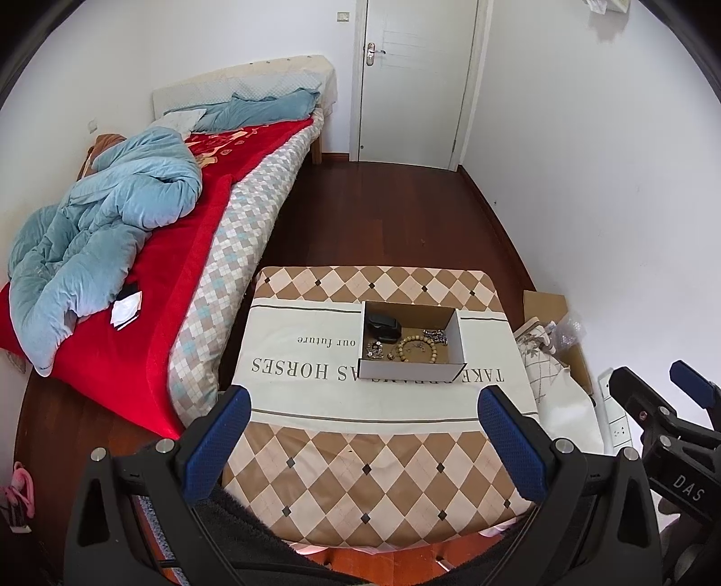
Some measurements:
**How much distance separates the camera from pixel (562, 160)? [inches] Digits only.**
33.8

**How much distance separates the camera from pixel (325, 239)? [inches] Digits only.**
55.8

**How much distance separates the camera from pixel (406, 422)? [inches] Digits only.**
16.9

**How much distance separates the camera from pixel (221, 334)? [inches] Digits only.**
21.4

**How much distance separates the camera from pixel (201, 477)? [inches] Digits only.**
2.4

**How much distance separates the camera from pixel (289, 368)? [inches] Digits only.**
18.9

